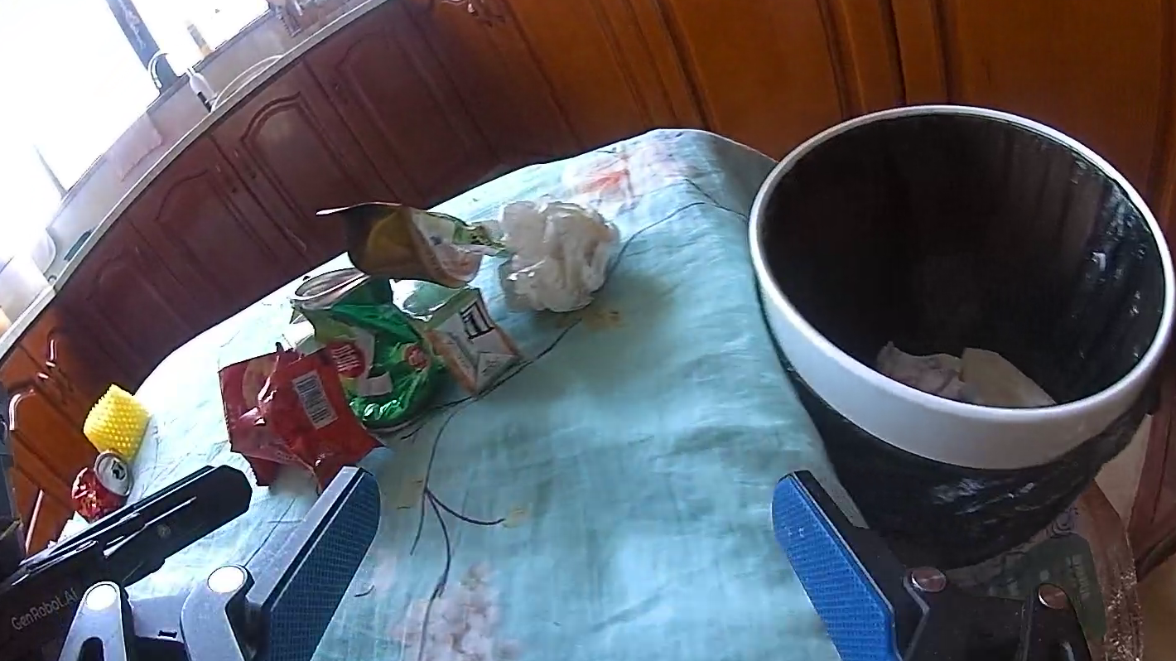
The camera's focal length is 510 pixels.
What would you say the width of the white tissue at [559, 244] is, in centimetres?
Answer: 4.9
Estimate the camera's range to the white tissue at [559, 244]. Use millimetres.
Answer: 240
